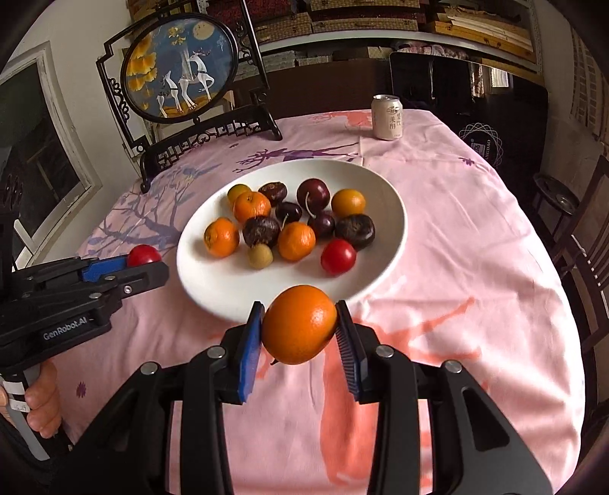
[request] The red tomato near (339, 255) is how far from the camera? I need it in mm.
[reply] Looks like 198 mm.
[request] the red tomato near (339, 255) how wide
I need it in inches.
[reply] Approximately 1.2 in.
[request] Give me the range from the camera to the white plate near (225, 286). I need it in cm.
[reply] Around 22.8 cm.
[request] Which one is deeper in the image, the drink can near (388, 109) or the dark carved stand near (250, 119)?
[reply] Farther: the dark carved stand
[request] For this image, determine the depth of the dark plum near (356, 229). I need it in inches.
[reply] Estimated at 8.6 in.
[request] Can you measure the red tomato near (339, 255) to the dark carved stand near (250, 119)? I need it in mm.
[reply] I'd say 501 mm.
